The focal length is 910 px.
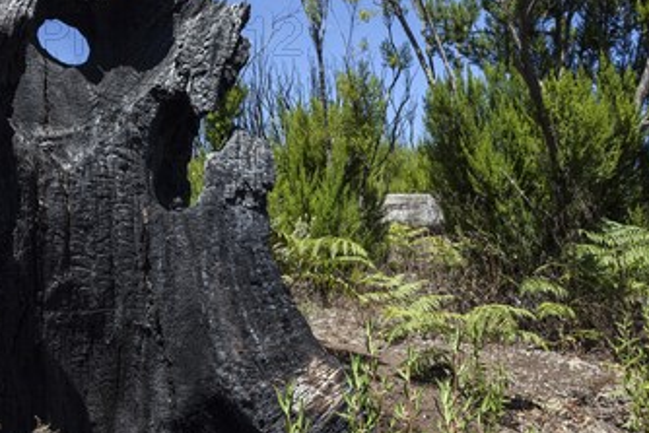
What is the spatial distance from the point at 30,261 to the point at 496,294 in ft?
17.8

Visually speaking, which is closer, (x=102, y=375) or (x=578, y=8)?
(x=102, y=375)

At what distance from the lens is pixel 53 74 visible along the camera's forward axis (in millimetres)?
3268

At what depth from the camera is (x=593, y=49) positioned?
1309cm

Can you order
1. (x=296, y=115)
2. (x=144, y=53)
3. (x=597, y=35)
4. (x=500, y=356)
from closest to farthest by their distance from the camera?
(x=144, y=53), (x=500, y=356), (x=296, y=115), (x=597, y=35)

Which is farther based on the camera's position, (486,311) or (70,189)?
(486,311)

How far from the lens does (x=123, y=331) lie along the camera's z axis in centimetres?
295

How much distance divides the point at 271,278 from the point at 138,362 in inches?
20.5

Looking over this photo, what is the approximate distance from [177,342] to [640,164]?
639 cm

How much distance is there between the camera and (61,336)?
2.90m

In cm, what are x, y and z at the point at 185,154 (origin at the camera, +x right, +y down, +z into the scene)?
(-53, -24, 344)

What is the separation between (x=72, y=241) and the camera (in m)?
2.93

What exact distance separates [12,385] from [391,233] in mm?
6885

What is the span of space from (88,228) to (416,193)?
1041cm

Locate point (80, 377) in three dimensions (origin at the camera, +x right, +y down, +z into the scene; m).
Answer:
(-0.80, 0.53, 2.93)

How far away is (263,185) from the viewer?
307 cm

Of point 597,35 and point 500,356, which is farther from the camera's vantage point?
point 597,35

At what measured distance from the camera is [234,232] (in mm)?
2981

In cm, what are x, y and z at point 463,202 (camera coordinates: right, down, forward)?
(128, -12, 865)

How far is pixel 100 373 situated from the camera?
293 cm

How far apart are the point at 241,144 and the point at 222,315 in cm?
61

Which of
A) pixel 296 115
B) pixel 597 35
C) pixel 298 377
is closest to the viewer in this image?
pixel 298 377

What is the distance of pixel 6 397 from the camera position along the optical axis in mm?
2837
